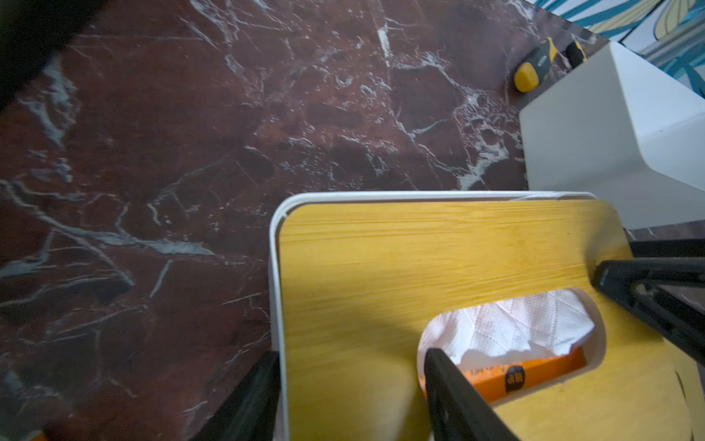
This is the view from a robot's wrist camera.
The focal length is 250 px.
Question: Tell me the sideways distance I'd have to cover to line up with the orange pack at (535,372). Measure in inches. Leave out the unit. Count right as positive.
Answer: 3.4

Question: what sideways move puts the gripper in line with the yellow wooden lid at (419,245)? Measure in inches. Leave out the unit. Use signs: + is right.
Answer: 1.1

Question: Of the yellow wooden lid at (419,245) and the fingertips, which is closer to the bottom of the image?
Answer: the fingertips

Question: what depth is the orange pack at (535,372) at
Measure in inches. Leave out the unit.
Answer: 4.6

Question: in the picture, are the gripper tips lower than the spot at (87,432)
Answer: no

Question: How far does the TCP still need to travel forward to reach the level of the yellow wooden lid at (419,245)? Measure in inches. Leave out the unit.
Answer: 1.0

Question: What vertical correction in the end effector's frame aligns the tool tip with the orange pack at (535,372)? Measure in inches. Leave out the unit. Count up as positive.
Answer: -1.0

